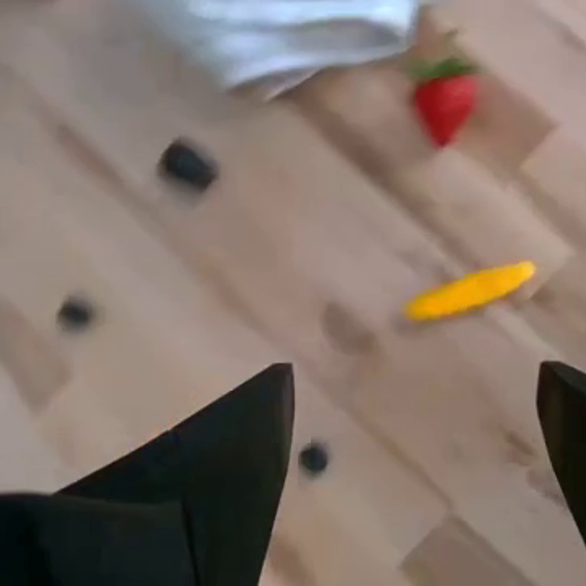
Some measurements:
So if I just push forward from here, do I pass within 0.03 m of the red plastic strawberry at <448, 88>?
no

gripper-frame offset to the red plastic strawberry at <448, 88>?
right 0.025 m / up 0.059 m / forward 0.172 m

